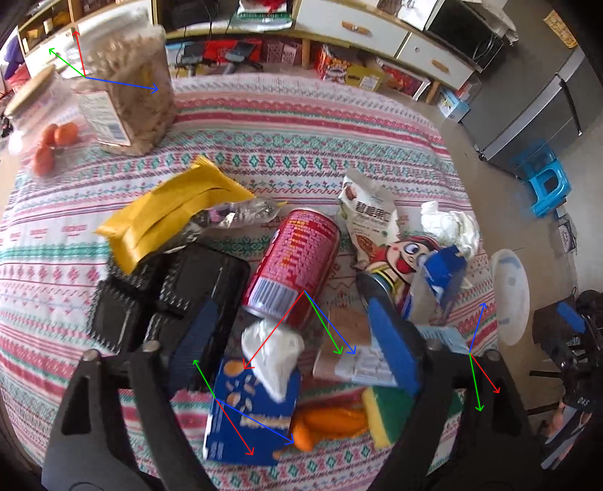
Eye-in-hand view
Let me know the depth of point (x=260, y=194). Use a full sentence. From the viewpoint of this photo, point (x=260, y=194) is 21.0 centimetres away.
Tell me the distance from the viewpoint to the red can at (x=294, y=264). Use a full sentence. The distance between the lens and the red can at (x=294, y=264) is 14.3 centimetres.
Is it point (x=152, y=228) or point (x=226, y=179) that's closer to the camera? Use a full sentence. Comparing how far point (x=152, y=228) and point (x=226, y=179) are from the camera, the nearer is point (x=152, y=228).
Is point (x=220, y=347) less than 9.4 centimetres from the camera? no
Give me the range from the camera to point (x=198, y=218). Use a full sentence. The camera's distance to point (x=198, y=218) comes out to 14.9 centimetres.
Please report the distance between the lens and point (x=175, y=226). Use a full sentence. From the lens, point (x=175, y=226) is about 13.0 centimetres away.
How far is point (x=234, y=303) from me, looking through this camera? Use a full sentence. In this image, the depth of point (x=234, y=303) is roughly 14.3 centimetres.
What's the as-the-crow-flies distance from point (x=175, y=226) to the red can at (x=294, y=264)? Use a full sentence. Between point (x=175, y=226) and the red can at (x=294, y=264), the distance is 7.8 centimetres.
